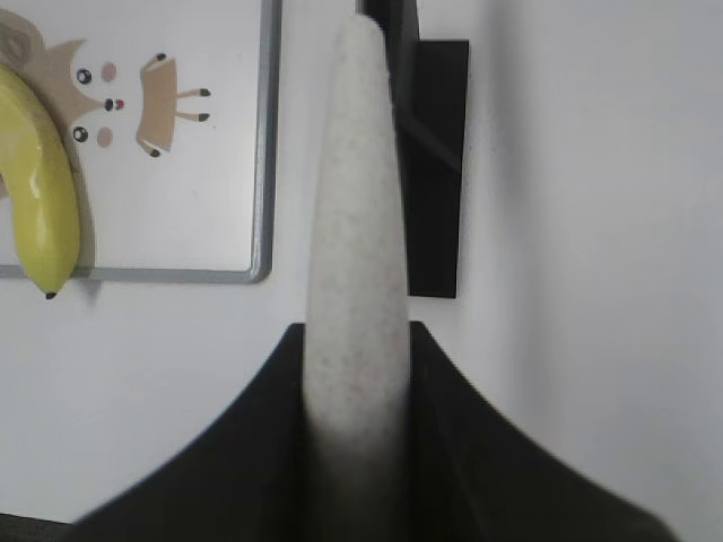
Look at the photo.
1. Compute the distance from the fingertips to the banana seen at (45, 192). (Unit: m)
0.291
